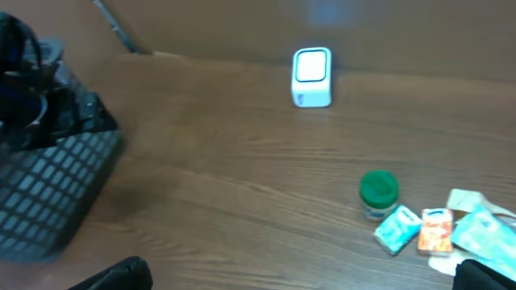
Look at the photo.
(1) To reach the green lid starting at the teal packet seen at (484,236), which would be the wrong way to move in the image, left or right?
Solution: Right.
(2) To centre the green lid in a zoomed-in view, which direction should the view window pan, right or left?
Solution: Right.
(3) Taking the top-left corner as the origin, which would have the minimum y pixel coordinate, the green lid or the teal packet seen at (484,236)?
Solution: The green lid.
